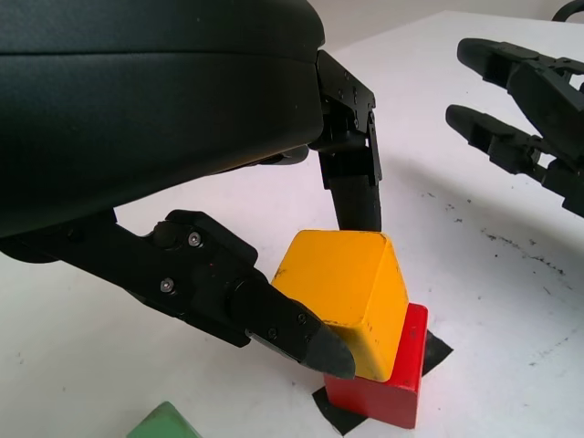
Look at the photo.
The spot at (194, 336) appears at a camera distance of 0.25 m.
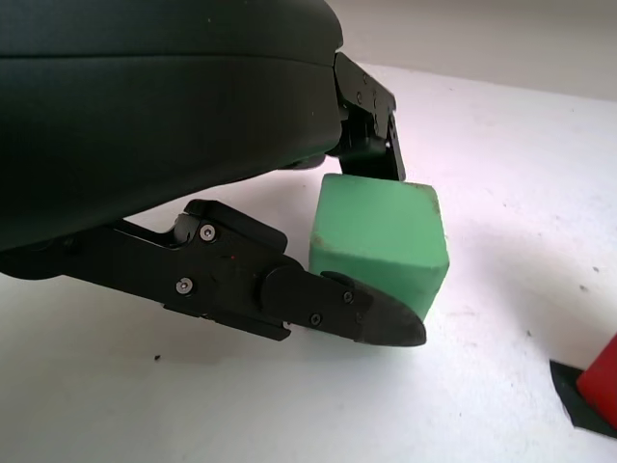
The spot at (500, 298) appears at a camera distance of 0.19 m.
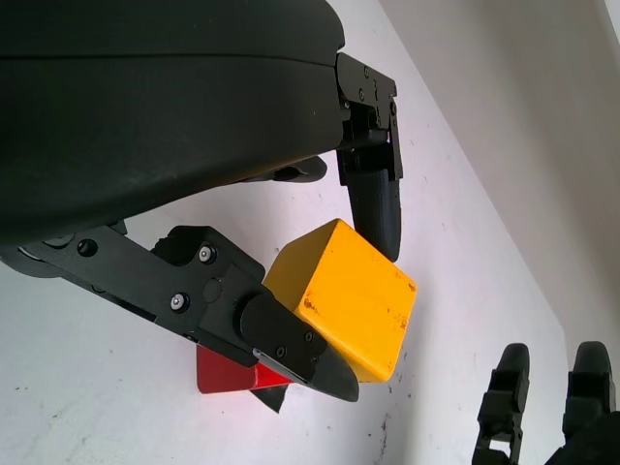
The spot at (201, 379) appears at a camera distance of 0.19 m.
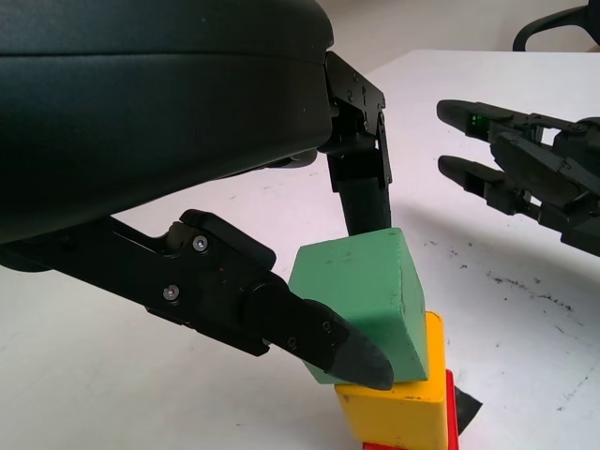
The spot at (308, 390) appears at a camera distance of 0.26 m.
